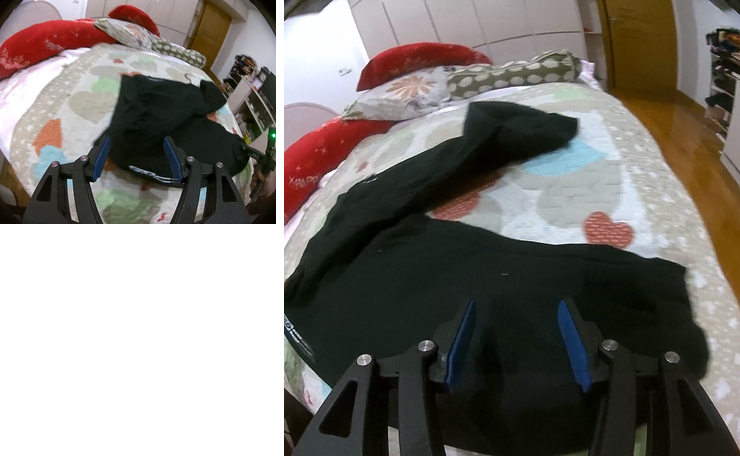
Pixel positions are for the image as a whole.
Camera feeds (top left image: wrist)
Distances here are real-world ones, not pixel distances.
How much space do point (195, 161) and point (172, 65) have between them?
0.58 m

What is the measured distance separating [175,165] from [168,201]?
0.14 meters

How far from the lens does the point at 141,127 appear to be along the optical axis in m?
0.19

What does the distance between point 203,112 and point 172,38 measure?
6.801ft

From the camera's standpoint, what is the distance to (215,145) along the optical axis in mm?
219

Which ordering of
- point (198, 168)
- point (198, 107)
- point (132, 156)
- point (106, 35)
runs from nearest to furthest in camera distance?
1. point (198, 168)
2. point (132, 156)
3. point (198, 107)
4. point (106, 35)

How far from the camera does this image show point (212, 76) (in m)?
2.29

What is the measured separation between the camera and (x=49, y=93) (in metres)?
0.23

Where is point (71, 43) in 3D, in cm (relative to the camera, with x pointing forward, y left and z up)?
(41.7, 37.2, 39.2)

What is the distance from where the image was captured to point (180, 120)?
0.24m

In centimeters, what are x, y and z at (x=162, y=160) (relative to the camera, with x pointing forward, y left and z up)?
(17.1, -4.5, -8.6)

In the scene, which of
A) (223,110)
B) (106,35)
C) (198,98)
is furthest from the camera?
(106,35)

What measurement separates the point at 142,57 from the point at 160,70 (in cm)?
13.2

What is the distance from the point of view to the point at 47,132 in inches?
6.33

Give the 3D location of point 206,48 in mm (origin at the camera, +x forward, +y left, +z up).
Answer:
(2050, -1917, 1770)

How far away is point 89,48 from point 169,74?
1.501ft

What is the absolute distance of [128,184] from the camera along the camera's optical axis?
15.1cm

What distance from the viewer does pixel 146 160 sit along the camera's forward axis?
0.17m

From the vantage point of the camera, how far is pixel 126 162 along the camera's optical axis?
154mm

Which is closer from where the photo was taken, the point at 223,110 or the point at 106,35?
the point at 223,110

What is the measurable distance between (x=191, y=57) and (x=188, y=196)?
0.81 metres

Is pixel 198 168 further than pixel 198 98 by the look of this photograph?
No

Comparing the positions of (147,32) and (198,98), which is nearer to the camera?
(198,98)
